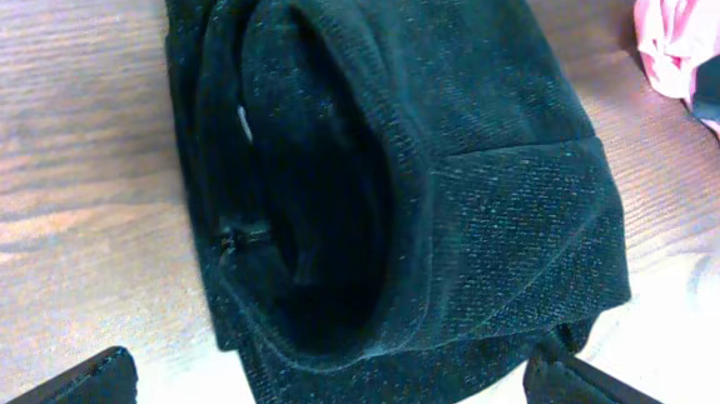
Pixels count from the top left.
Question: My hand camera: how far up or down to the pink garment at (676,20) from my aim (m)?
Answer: up: 0.075 m

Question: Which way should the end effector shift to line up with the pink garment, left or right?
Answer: right

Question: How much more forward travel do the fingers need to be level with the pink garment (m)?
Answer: 0.309 m

